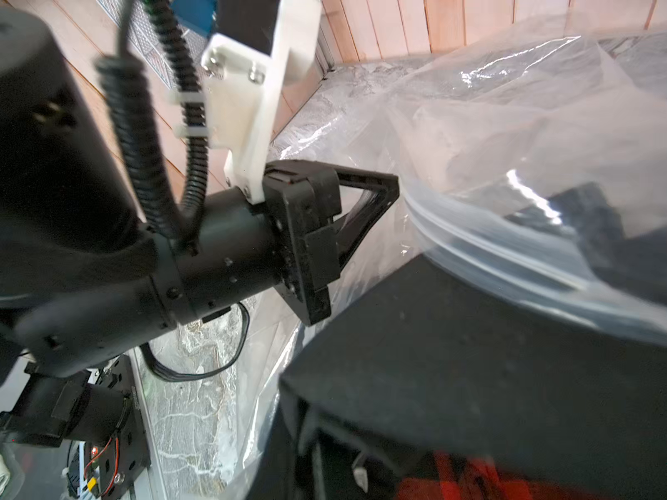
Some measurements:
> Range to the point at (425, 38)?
I'd say 548 mm.
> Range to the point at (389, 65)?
I'd say 567 mm.
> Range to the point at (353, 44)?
I'd say 629 mm.
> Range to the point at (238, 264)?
I'd say 125 mm.
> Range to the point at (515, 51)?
I'd say 413 mm.
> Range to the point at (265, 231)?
I'd say 130 mm.
